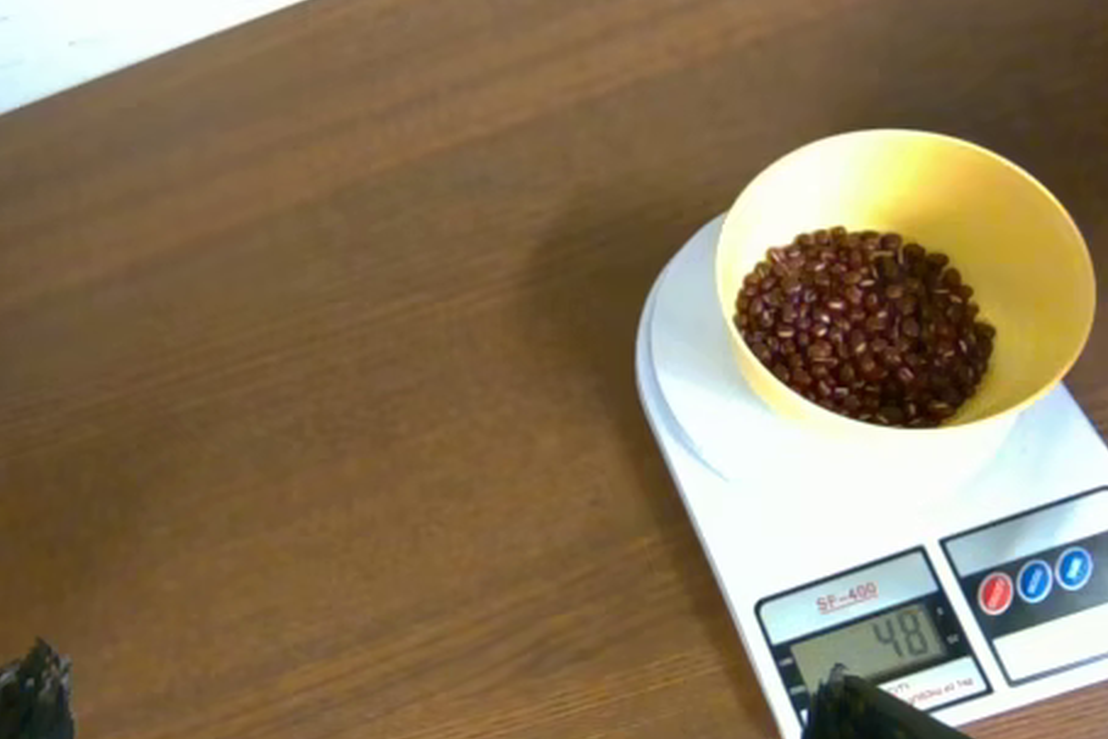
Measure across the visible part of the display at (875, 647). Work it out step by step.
Real span ≈ 5.1 cm
Endpoints: (801, 673), (933, 628)
Span in the image = √((933 − 801)² + (673 − 628)²) = 139 px
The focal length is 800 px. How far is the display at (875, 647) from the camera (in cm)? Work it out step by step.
Depth = focal length × real span ÷ span in the image = 800 × 5.1 ÷ 139 = 29.4 cm
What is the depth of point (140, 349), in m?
0.42
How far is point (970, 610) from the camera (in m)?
0.29
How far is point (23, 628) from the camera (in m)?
0.37
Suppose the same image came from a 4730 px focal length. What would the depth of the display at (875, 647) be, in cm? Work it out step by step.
Depth = focal length × real span ÷ span in the image = 4730 × 5.1 ÷ 139 = 173.5 cm
